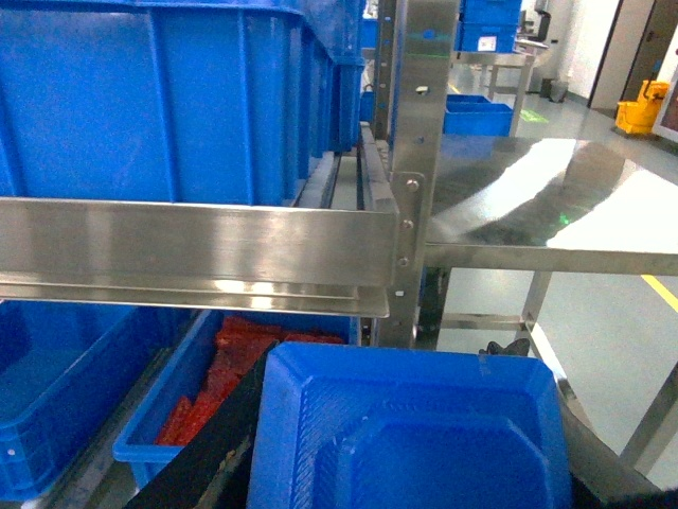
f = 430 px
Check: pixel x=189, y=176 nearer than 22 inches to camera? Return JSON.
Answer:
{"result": true}
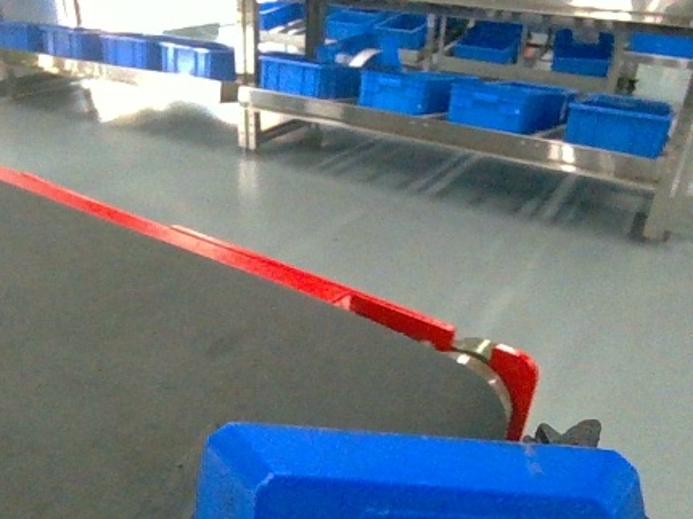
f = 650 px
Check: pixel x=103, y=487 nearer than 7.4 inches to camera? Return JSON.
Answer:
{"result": false}
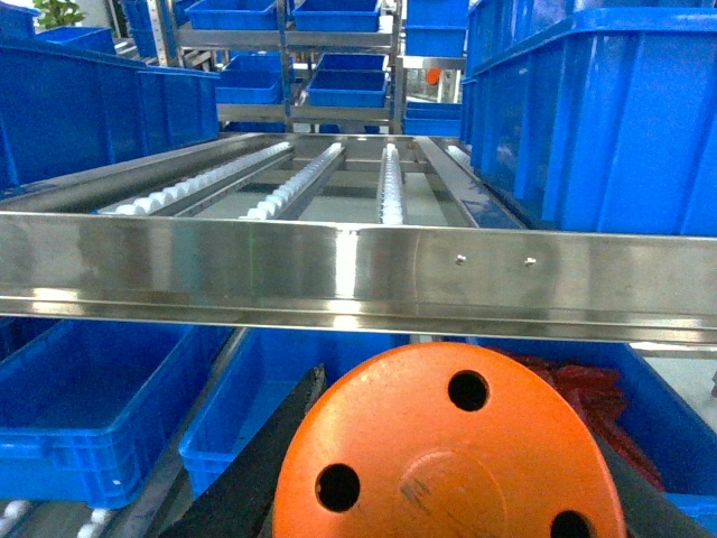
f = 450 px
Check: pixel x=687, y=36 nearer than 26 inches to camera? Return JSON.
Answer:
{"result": true}
